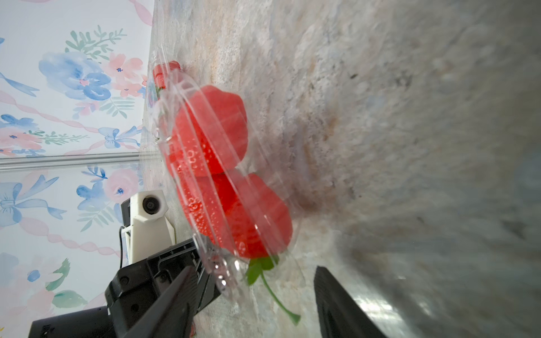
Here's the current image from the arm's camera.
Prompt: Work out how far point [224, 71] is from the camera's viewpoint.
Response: Approximately 18.2 centimeters

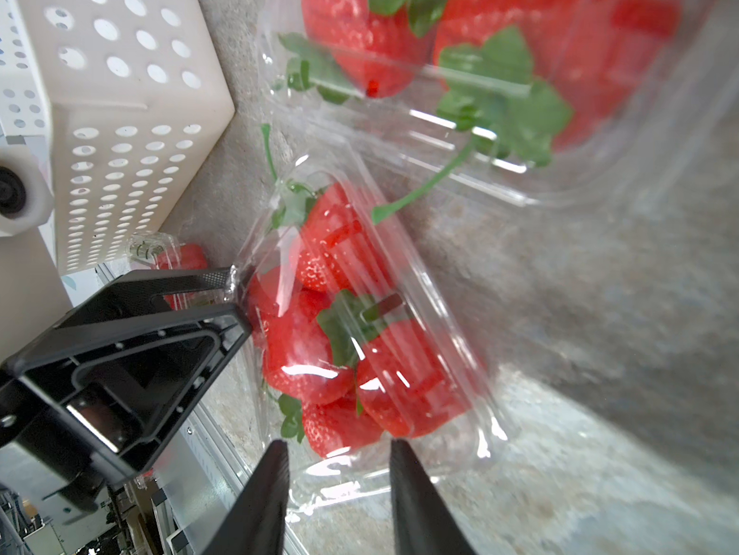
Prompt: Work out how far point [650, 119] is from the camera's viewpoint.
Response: Approximately 7.5 centimeters

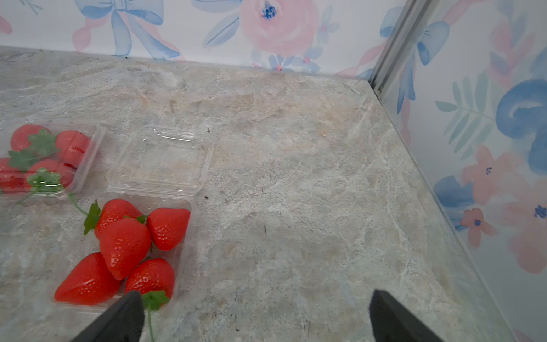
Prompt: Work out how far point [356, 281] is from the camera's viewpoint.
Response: Approximately 25.8 centimeters

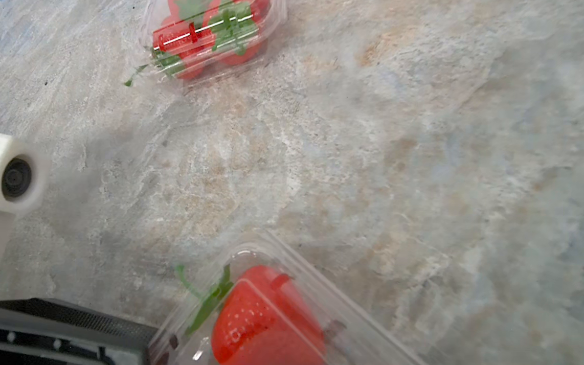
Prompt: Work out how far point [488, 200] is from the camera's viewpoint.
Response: Approximately 15.3 centimeters

